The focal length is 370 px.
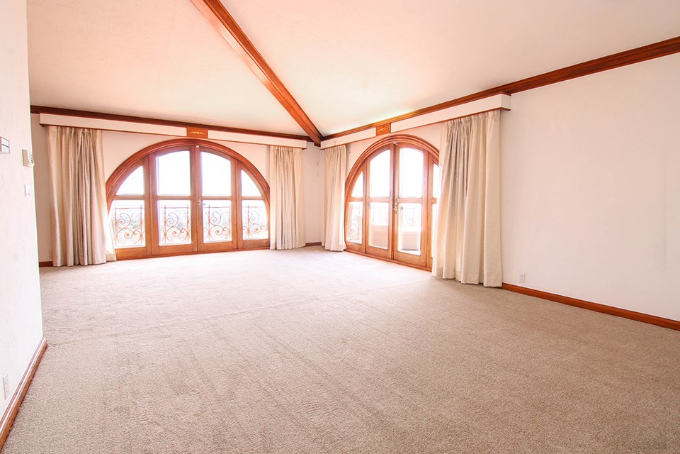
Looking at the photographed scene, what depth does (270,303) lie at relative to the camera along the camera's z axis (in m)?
3.88

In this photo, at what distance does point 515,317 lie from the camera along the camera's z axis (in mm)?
3471

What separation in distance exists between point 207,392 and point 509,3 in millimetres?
3839

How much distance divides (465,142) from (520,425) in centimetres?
370

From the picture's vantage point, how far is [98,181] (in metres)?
5.96

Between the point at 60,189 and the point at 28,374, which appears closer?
the point at 28,374

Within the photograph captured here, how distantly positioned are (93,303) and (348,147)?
512 cm

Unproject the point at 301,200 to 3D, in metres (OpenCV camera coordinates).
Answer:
(-0.84, -0.58, 7.92)

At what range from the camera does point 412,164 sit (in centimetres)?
602

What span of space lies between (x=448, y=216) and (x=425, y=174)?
1013 mm

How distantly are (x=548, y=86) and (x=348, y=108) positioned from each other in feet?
10.1

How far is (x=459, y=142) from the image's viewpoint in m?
4.89

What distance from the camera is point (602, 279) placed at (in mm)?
3633

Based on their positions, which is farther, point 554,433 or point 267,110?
point 267,110

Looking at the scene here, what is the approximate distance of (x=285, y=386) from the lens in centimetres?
221

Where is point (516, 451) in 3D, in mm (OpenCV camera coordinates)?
(800, 1014, 1651)

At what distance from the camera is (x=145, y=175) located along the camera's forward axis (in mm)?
6512

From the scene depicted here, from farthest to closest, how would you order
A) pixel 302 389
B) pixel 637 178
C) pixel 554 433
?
pixel 637 178
pixel 302 389
pixel 554 433

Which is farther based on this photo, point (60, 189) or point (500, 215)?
point (60, 189)

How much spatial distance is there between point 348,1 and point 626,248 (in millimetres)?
3651

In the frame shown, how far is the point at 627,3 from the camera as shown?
2875 millimetres

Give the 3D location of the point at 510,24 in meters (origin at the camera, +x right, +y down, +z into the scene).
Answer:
(1.59, -1.89, 3.42)

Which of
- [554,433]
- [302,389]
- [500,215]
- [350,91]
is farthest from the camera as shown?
[350,91]
